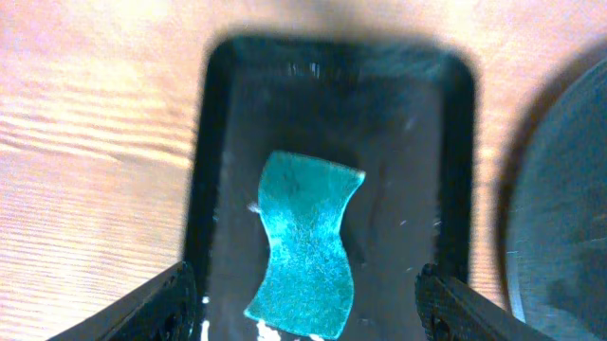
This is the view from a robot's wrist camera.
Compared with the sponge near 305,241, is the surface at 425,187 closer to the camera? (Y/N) N.
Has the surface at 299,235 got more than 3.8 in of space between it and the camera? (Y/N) Y.
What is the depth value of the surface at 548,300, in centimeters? 22.5
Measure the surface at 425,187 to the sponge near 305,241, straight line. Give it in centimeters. 10.3
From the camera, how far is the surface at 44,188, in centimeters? 24.4
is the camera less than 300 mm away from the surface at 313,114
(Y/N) Y.
